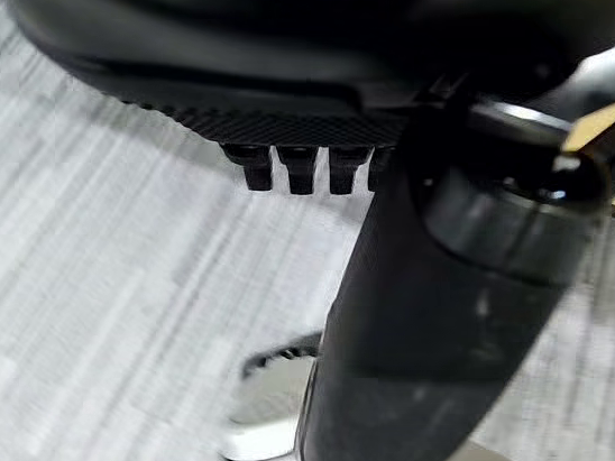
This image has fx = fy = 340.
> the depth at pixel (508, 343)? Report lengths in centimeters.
The depth is 5.7 cm.
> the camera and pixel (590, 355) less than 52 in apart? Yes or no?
yes
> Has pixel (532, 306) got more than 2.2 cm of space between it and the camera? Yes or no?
yes
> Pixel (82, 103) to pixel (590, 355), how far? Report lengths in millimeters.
Looks like 1049 mm.
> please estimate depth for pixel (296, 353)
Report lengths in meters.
About 0.559 m from the camera.
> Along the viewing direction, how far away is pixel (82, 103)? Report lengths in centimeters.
About 70.5 cm.
